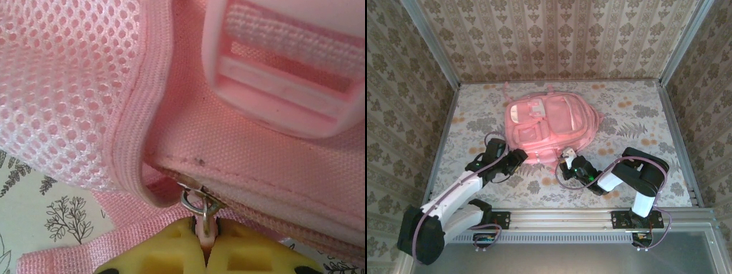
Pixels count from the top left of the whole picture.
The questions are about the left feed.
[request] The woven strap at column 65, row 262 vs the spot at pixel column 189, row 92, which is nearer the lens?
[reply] The spot at pixel column 189, row 92, by the look of it.
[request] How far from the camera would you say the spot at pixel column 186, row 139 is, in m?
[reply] Its depth is about 0.063 m.
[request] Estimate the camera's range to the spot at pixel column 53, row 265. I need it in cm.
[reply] I'd estimate 10.9 cm.
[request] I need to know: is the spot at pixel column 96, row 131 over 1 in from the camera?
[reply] yep
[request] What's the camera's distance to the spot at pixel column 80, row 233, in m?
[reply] 0.115 m or so.
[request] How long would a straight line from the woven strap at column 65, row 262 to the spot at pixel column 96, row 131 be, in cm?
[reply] About 7.1 cm, straight-line.
